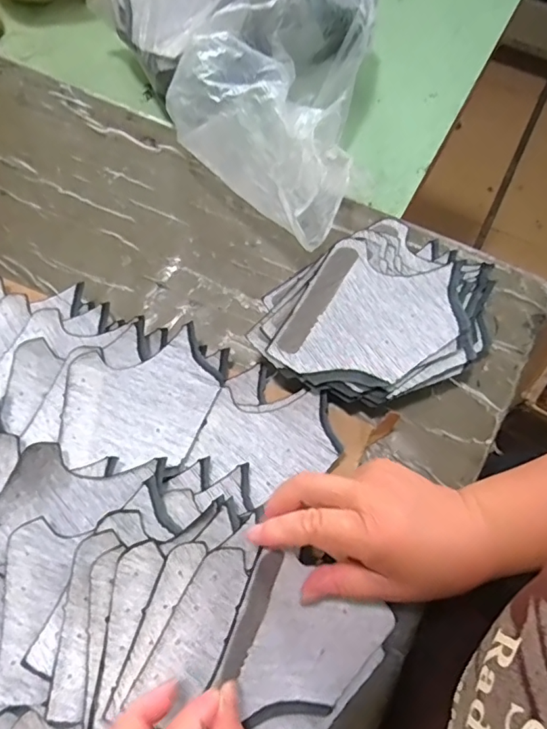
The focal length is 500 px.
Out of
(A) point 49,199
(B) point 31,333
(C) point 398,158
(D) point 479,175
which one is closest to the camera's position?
(B) point 31,333

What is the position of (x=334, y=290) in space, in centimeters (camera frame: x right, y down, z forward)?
(4.4, -5.3, 36.0)

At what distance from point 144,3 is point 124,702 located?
0.57 meters

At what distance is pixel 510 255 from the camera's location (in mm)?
1367

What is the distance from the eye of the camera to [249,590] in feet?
0.96

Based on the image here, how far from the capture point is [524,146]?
57.51 inches

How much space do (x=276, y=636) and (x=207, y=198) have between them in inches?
13.55

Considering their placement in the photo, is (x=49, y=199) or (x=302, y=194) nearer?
(x=302, y=194)

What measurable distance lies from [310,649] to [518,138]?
5.180 ft

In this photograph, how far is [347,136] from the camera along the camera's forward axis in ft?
1.68

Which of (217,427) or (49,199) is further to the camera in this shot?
(49,199)

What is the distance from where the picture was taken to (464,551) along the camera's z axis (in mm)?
290

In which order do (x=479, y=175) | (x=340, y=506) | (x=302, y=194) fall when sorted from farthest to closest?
1. (x=479, y=175)
2. (x=302, y=194)
3. (x=340, y=506)

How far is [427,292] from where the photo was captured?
0.36m

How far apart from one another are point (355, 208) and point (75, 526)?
32.6 cm

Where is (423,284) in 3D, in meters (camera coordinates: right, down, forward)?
(0.109, -0.058, 0.365)

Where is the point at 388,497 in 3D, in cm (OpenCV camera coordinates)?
(6.6, 7.6, 28.9)

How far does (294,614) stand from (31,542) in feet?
0.56

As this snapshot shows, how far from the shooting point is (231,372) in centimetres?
38.8

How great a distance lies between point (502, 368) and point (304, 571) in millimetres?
209

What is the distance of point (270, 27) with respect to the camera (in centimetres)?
40.3

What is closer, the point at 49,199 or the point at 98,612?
the point at 98,612

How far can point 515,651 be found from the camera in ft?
0.77
